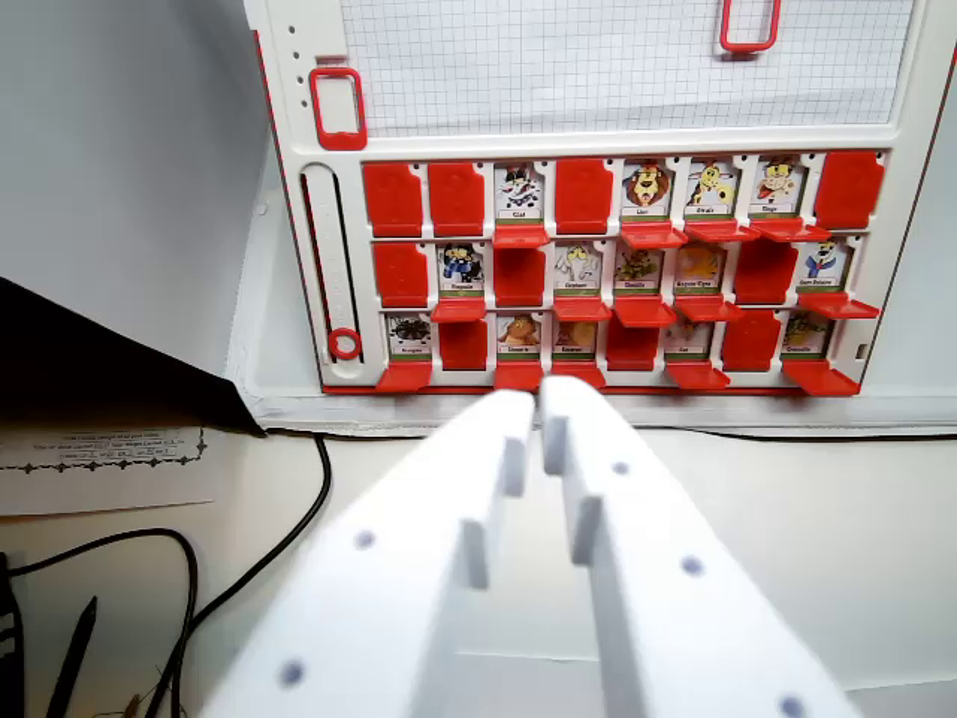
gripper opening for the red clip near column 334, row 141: 2.3cm
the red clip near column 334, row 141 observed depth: 24.9cm
